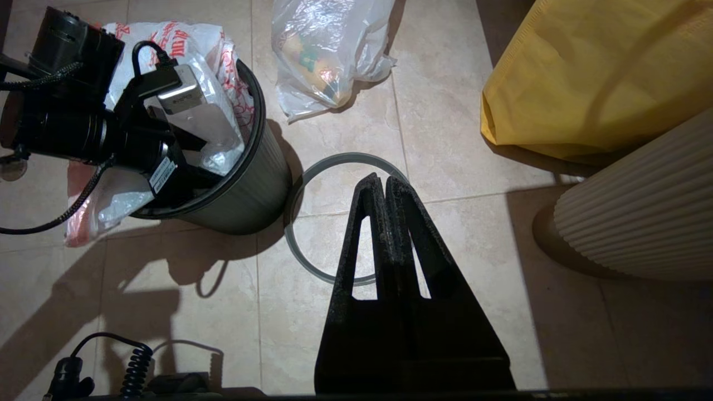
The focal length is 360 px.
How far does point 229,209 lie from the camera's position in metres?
0.51

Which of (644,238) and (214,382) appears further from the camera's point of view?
(214,382)

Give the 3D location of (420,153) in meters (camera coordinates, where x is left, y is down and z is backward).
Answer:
(-0.120, -0.094, -0.703)

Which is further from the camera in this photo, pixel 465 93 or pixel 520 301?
pixel 465 93

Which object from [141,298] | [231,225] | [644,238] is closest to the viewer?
[644,238]

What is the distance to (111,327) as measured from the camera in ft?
2.15

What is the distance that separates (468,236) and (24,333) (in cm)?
84.1

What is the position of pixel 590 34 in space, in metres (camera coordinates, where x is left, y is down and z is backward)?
(-0.289, -0.209, -0.444)

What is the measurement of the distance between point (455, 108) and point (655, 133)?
1.068ft

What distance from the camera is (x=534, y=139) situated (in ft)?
1.97

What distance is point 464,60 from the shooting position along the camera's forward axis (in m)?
0.75

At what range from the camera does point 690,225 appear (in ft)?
1.15

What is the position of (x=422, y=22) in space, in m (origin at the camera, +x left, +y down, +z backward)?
(-0.138, -0.388, -0.774)

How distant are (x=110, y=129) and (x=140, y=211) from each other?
0.447 feet

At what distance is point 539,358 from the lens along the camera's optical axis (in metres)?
0.59

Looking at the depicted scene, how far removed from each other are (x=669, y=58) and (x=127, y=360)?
0.91 meters

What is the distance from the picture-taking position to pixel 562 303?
0.61 m

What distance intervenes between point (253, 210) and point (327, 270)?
0.18 m

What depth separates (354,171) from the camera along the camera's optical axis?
705 millimetres

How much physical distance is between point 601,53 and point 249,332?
67.9cm

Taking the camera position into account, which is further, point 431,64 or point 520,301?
point 431,64

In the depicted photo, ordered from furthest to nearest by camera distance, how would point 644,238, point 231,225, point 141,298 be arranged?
point 141,298 > point 231,225 > point 644,238

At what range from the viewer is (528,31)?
51.9cm
